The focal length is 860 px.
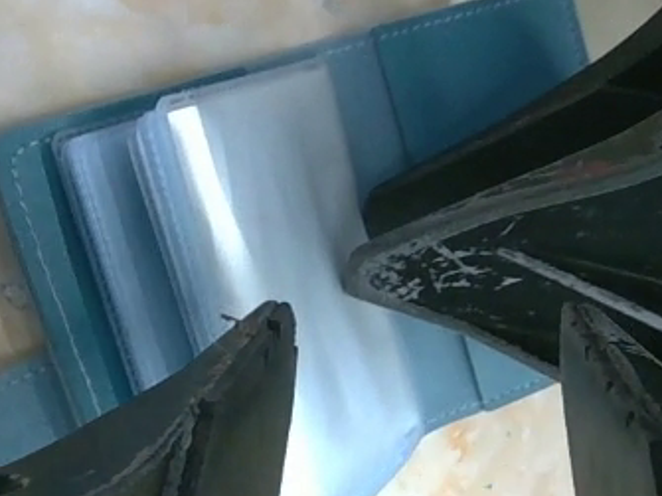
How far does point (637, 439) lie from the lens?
0.299 feet

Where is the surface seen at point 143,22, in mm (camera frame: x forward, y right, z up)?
(176, -38, 46)

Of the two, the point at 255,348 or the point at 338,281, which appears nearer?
the point at 255,348

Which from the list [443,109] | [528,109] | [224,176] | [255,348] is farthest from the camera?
[443,109]

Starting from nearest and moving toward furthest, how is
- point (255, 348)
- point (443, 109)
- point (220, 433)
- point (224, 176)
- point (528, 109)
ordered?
point (220, 433) → point (255, 348) → point (224, 176) → point (528, 109) → point (443, 109)

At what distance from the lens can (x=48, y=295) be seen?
15.8 cm

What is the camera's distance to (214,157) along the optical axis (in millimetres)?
166

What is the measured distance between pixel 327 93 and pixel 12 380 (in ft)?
0.296

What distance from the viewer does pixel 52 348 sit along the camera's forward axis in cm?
16.1

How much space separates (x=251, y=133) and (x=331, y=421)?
0.064m

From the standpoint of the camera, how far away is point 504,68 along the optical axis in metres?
0.215

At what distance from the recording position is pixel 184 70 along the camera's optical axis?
183mm

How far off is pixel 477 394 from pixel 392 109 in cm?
7.8

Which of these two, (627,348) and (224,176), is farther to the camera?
(224,176)

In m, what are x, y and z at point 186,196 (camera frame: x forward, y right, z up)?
(0.161, -0.026, 0.010)

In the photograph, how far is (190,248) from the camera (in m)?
0.162

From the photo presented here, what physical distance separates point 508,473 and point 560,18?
0.440 feet

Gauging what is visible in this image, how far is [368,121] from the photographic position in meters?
0.205

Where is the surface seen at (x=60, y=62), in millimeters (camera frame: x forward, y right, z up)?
(165, -50, 35)

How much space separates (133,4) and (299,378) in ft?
0.273

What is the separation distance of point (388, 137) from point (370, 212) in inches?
0.79

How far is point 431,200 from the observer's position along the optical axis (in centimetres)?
19.8

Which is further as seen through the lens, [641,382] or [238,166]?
[238,166]
